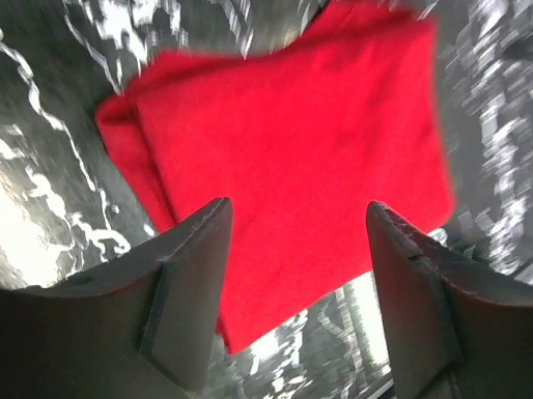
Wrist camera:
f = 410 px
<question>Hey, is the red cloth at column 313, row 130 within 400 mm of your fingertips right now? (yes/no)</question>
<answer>yes</answer>
